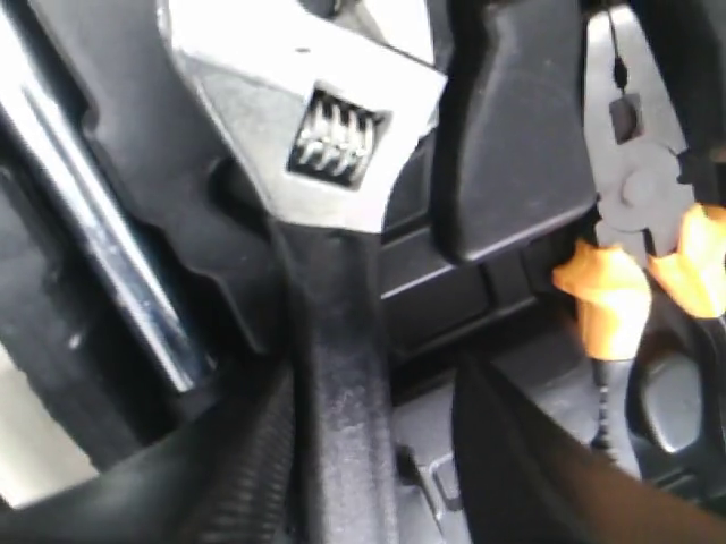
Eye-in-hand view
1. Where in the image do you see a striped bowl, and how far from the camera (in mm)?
no striped bowl in view
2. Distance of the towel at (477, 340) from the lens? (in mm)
not in view
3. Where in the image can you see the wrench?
(329, 125)
